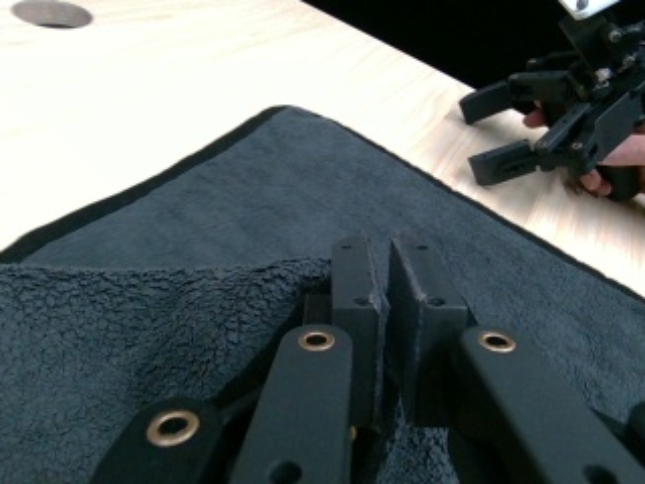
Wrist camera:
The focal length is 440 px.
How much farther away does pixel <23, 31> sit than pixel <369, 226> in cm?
6.0
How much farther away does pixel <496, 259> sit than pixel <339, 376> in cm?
18.9
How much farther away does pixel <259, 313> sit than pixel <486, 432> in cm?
6.3
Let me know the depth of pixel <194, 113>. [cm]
28.7
